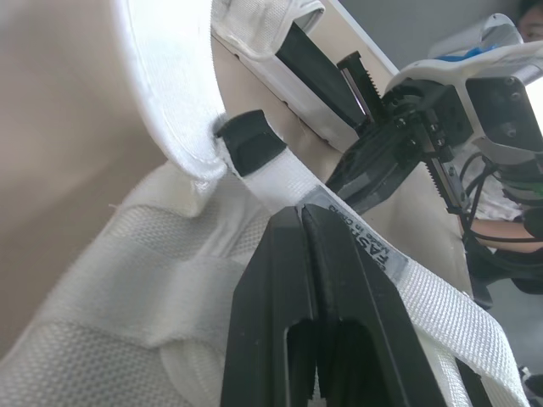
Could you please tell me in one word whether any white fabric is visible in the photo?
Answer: Yes
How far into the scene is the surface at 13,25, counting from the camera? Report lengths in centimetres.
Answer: 13.5 cm
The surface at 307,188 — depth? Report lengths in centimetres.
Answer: 10.6 cm
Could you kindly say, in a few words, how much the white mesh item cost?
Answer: Sorry, the photo can't show that.
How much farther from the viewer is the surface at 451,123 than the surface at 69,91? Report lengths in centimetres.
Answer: 4.8 cm
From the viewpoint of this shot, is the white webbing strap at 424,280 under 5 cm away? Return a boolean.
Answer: false
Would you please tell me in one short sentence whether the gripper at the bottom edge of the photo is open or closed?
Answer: The gripper looks closed, with its fingers together.
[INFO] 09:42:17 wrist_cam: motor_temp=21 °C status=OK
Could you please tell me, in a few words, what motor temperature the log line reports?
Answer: It reports 21 °C.
